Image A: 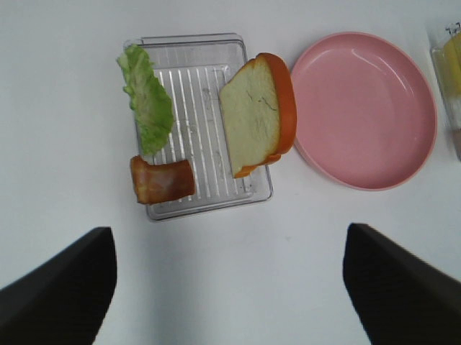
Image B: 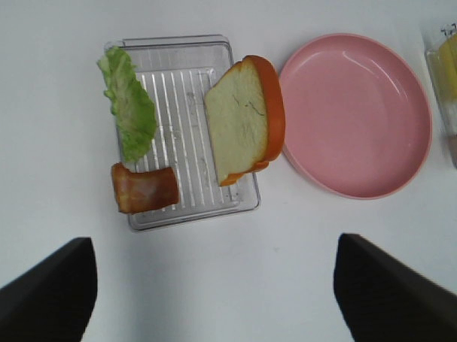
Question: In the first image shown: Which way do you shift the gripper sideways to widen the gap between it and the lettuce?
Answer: right

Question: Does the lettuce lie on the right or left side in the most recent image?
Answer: left

